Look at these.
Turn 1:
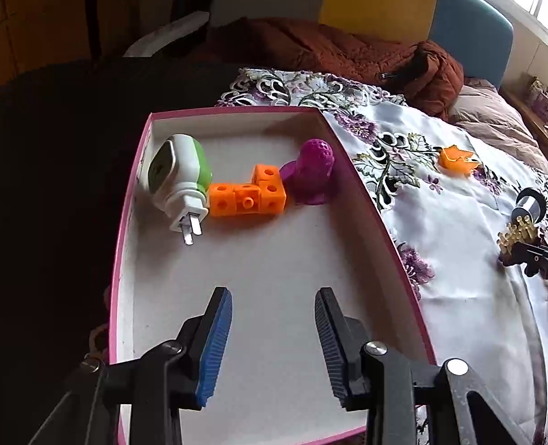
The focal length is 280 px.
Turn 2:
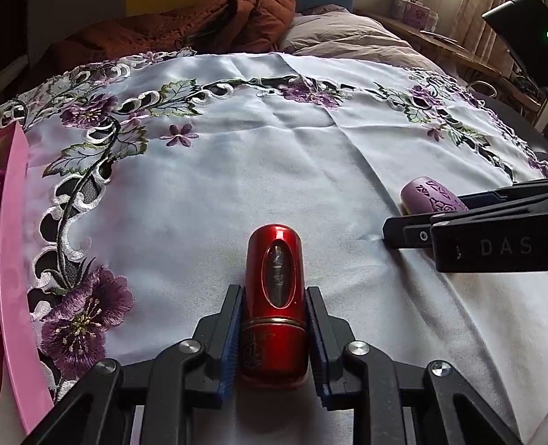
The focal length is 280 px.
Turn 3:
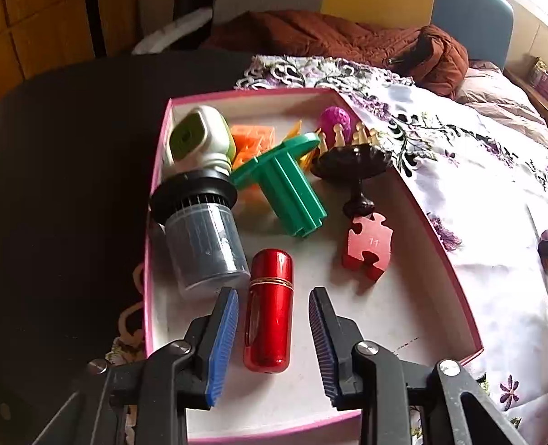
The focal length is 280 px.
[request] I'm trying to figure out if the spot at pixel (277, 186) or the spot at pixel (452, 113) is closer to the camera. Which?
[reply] spot at pixel (277, 186)
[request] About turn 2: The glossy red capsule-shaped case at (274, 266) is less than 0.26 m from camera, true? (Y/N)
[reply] Y
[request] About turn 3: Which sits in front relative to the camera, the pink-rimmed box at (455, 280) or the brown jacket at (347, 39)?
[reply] pink-rimmed box
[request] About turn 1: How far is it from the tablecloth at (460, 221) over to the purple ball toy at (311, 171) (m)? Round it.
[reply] 0.19
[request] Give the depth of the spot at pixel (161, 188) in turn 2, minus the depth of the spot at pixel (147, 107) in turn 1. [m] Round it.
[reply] -0.16
